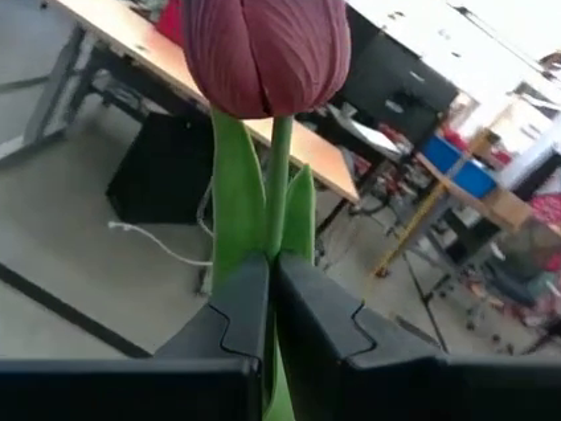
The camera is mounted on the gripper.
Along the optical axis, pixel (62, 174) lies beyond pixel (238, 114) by 6.9 ft.
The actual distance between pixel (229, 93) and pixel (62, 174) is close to 7.9 ft.
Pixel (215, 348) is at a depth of 0.2 ft.
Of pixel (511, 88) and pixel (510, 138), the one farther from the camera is pixel (510, 138).
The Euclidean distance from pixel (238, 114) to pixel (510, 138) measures 17.2 ft.
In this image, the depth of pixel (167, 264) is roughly 7.1 ft.
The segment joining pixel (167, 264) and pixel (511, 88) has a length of 11.6 ft.
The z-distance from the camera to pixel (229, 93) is 0.3 ft.
